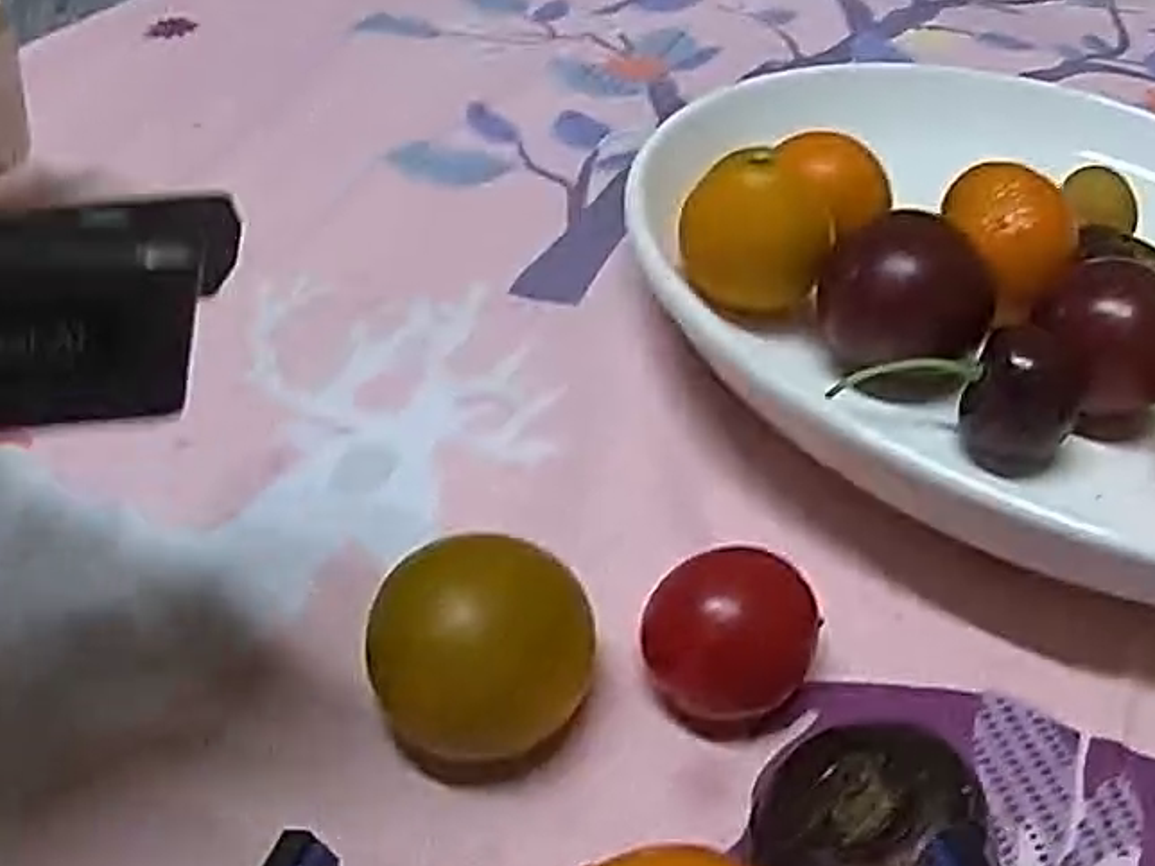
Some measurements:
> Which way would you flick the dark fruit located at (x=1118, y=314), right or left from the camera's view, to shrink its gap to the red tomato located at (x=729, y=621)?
left
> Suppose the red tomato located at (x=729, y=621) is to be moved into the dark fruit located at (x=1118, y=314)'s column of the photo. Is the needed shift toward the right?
yes
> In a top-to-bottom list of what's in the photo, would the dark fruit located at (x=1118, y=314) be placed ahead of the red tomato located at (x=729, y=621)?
yes
